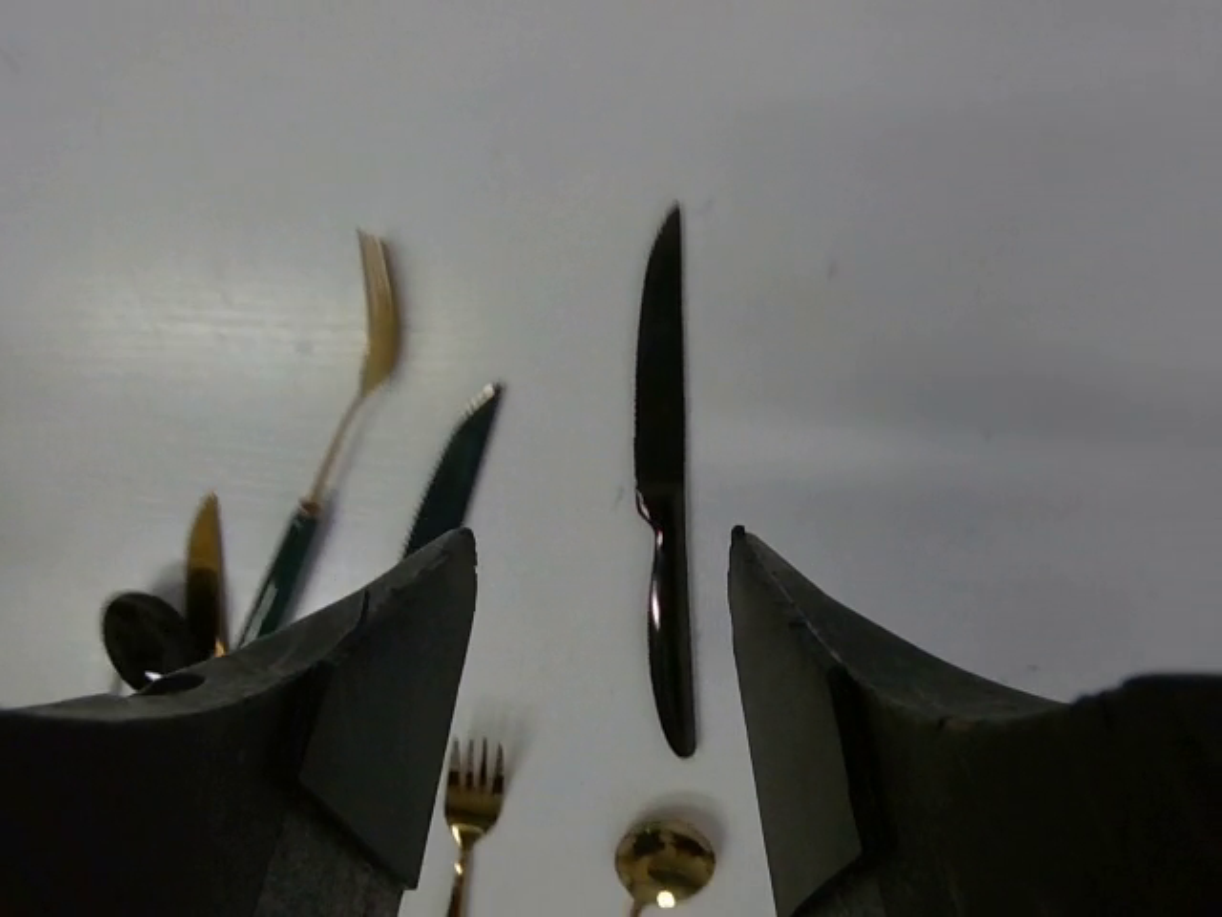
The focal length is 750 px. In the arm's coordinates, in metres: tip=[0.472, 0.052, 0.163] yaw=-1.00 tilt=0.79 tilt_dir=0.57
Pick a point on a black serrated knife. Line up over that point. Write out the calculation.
Black serrated knife: at (659, 447)
Where the gripper would land: (616, 472)
Error right in the image ≈ 0.017 m
Error up in the image ≈ 0.009 m
Image right, in the arm's axes = (cos(yaw), sin(yaw)) = (cos(-1.00), sin(-1.00)) = (0.540, -0.841)
Image up, in the arm's axes = (-sin(yaw), cos(yaw)) = (0.841, 0.540)
Move = error right × image right + error up × image up = 0.017 × (0.540, -0.841) + 0.009 × (0.841, 0.540) = (0.017, -0.009) m
Target = tip + move = (0.472, 0.052) + (0.017, -0.009) = (0.489, 0.043) m
Distance to move = √(0.017² + (-0.009)²) = 0.019 m
Lined up before the move (within 0.02 m)? 0.019 < 0.02, so yes
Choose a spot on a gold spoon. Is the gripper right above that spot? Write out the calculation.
Gold spoon: at (663, 858)
Where the gripper would land: (616, 472)
Error right in the image ≈ 0.019 m
Error up in the image ≈ -0.161 m
Image right, in the arm's axes = (cos(yaw), sin(yaw)) = (cos(-1.00), sin(-1.00)) = (0.540, -0.841)
Image up, in the arm's axes = (-sin(yaw), cos(yaw)) = (0.841, 0.540)
Move = error right × image right + error up × image up = 0.019 × (0.540, -0.841) + (-0.161) × (0.841, 0.540) = (-0.125, -0.103) m
Target = tip + move = (0.472, 0.052) + (-0.125, -0.103) = (0.347, -0.051) m
Distance to move = √((-0.125)² + (-0.103)²) = 0.162 m
Lined up (within 0.02 m)? 0.162 ≥ 0.02, so no
